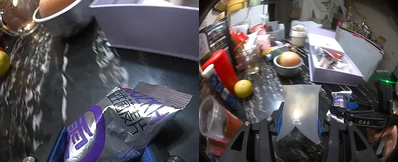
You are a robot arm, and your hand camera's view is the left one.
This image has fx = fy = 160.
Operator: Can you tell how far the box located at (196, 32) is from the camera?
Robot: 11.1 cm
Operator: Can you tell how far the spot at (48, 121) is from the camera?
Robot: 17.3 cm
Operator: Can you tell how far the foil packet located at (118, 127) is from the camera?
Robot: 9.3 cm
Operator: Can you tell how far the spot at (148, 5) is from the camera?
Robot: 11.7 cm
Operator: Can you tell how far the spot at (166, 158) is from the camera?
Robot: 7.6 cm
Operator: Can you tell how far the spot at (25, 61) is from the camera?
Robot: 27.2 cm
